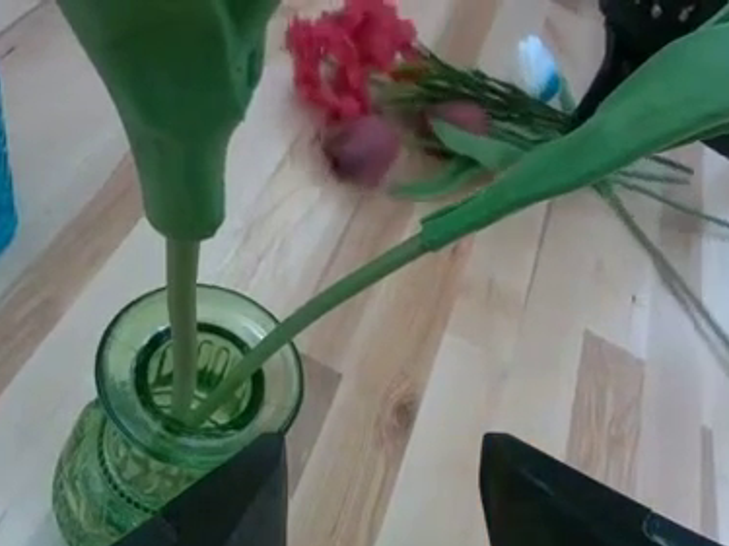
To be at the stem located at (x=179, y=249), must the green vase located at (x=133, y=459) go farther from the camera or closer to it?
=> closer
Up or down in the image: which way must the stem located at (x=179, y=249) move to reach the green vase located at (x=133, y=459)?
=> down
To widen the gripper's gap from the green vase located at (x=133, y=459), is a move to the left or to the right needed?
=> right
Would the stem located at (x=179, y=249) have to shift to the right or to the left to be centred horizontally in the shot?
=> right
